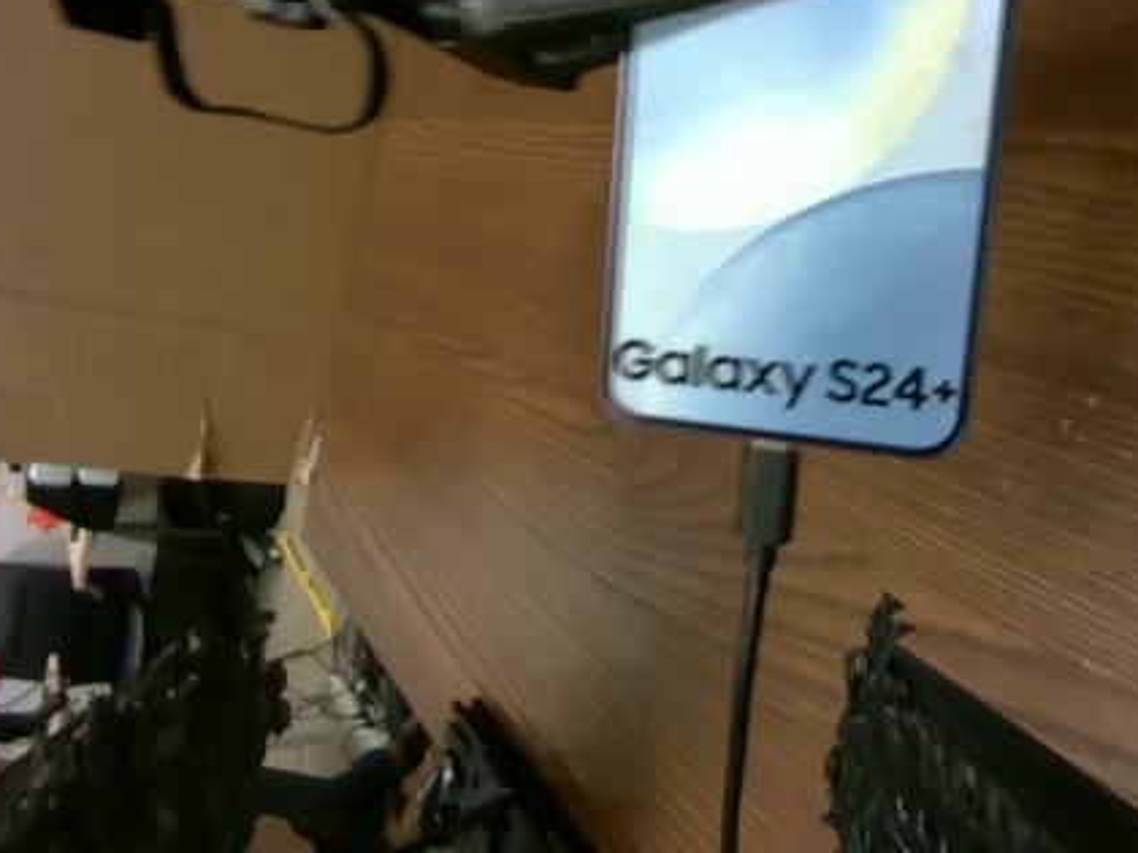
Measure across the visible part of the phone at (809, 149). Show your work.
Actual size ≈ 7.4 cm
Endpoints: (617, 128), (989, 169)
Size in the image = √((989 − 617)² + (169 − 128)²) = 374 px
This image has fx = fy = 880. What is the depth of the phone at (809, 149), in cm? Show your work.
Depth = focal length × actual size / size in the image = 880 × 7.4 / 374 = 17.4 cm
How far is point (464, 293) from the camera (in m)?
0.655
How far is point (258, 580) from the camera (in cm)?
351.4
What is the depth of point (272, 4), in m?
0.217
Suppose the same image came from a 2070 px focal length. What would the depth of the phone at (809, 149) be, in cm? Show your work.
Depth = focal length × actual size / size in the image = 2070 × 7.4 / 374 = 41.0 cm
